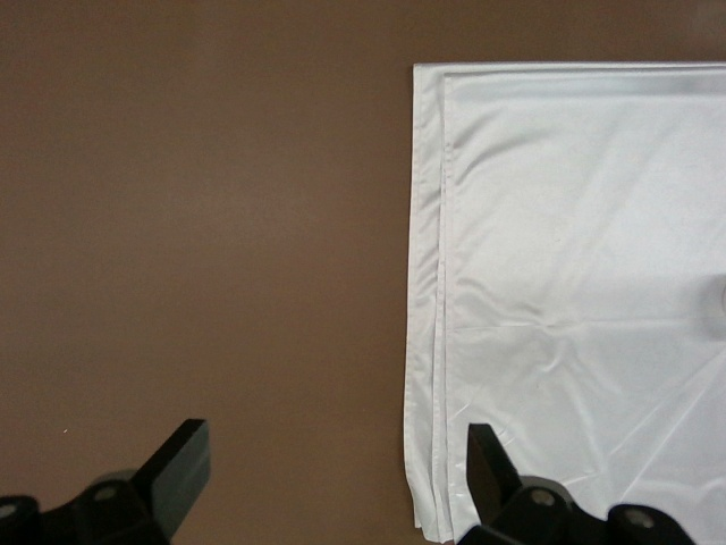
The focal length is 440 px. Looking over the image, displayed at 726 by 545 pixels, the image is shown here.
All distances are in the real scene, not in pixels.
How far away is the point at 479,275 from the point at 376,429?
0.27 metres

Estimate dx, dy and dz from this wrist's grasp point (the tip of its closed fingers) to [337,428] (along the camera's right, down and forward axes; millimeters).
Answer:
(-33, 164, 493)

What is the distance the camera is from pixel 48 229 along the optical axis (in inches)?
25.34

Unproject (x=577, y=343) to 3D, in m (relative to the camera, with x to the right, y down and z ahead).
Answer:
(0.305, 0.095, 0.632)

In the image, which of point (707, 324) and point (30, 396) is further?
point (30, 396)

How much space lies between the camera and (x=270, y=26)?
0.61 m

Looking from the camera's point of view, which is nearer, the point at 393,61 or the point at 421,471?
the point at 393,61

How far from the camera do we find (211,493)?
672 mm

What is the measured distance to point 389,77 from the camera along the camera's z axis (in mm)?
612

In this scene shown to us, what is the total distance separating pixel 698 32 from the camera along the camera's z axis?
59.3cm

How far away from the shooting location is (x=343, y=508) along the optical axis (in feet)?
2.19

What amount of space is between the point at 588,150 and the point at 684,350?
1.049ft

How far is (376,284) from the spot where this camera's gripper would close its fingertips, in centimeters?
47.6

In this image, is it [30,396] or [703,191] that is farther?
[30,396]

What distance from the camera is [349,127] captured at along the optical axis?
0.62 meters

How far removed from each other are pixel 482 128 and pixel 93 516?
2.027ft

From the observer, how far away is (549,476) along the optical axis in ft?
2.12

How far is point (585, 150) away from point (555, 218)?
0.336ft

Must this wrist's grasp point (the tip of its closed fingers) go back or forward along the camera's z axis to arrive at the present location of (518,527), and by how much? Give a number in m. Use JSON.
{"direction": "back", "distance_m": 0.068}

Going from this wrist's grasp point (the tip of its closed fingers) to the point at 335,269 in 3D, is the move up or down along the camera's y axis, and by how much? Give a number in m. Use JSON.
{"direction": "up", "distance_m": 0.073}

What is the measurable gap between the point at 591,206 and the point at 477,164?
172 millimetres

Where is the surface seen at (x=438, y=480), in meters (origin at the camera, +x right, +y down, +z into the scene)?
(0.107, 0.303, 0.651)

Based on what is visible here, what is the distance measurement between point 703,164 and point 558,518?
697 mm

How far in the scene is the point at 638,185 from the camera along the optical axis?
61.2 centimetres

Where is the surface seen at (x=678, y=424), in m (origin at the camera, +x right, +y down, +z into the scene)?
(0.457, 0.214, 0.637)
